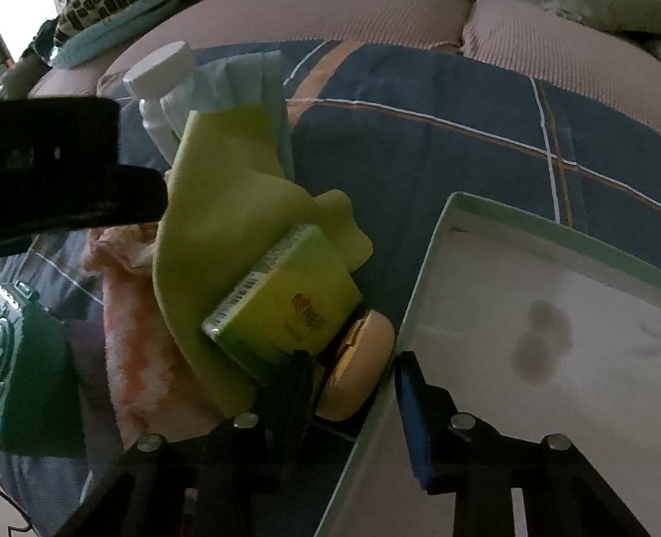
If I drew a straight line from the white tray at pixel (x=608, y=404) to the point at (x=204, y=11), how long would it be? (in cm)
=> 85.9
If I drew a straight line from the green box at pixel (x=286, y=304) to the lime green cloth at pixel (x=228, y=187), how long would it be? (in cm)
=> 6.2
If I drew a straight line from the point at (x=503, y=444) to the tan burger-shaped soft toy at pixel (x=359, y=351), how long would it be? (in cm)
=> 6.6
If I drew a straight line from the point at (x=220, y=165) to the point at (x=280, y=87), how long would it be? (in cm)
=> 7.0
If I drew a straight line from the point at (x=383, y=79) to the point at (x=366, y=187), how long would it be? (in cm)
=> 13.4
